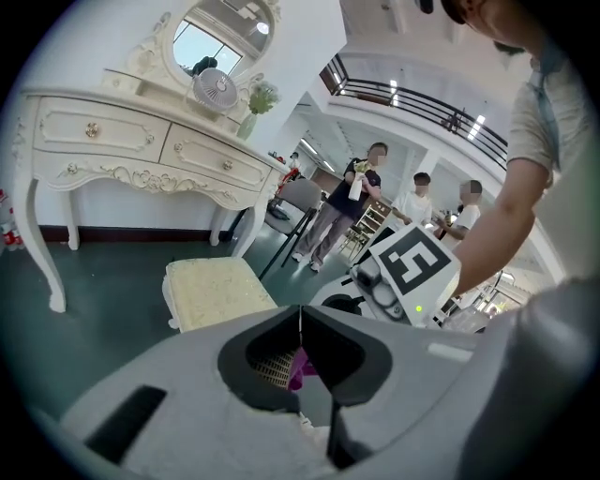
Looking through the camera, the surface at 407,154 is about 8 feet away.
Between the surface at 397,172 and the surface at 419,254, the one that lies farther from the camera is the surface at 397,172.
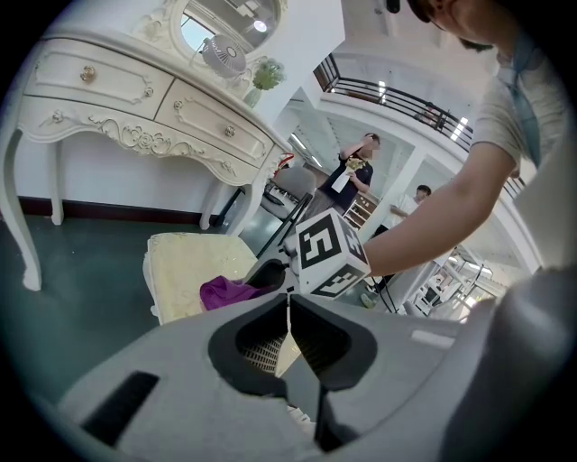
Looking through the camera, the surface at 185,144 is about 1 foot away.
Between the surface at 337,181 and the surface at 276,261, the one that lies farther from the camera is the surface at 337,181.
